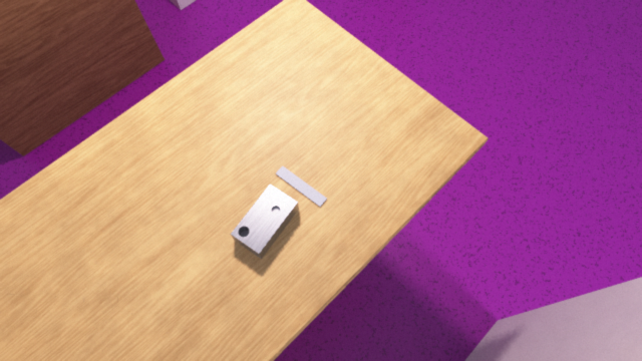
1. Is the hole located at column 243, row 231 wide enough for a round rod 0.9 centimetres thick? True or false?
true
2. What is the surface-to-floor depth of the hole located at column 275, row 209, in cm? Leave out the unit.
0.6
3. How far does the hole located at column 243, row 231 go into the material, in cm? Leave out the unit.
2.1
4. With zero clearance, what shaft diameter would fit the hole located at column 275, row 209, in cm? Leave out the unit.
1.5
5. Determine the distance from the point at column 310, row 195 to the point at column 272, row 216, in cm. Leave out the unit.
8.4
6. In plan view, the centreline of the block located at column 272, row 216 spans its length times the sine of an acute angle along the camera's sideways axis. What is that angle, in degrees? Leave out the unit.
34
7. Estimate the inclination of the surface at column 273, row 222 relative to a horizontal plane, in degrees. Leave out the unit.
1
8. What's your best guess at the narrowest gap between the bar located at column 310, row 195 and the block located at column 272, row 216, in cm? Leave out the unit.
2.5
